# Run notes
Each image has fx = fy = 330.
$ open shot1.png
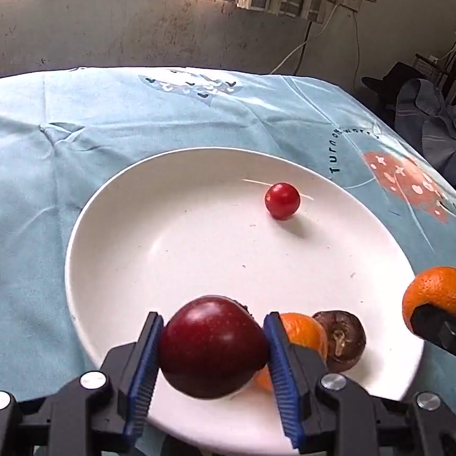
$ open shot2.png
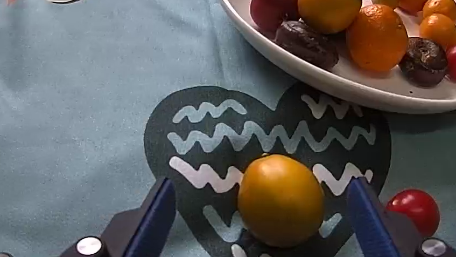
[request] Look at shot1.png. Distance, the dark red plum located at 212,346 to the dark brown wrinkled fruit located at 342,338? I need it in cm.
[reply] 11.9
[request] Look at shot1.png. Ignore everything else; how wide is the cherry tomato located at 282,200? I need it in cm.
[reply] 3.1
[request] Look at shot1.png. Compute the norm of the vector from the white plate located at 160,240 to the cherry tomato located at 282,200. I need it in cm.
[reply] 10.7
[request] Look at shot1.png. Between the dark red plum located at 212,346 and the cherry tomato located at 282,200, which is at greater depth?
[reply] cherry tomato
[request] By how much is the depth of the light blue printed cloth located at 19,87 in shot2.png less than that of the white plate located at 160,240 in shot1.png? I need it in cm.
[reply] 6.3
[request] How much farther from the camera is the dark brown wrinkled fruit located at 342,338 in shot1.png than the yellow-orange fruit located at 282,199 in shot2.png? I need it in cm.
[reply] 5.4
